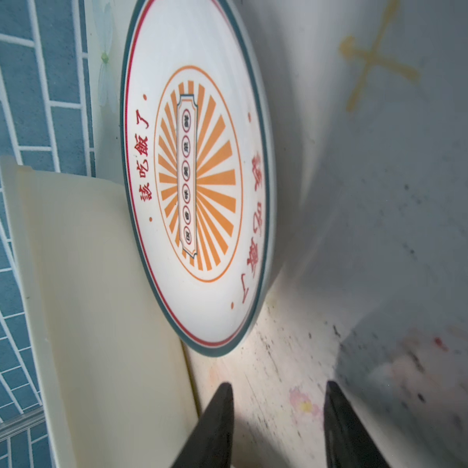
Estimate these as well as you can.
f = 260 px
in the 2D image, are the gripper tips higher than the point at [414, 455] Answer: Yes.
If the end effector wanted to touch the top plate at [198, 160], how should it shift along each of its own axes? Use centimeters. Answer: 3.9 centimeters left, 6.1 centimeters up and 8.6 centimeters forward, relative to the hand.
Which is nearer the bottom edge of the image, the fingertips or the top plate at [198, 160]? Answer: The fingertips are closer to the bottom edge than the top plate at [198, 160].
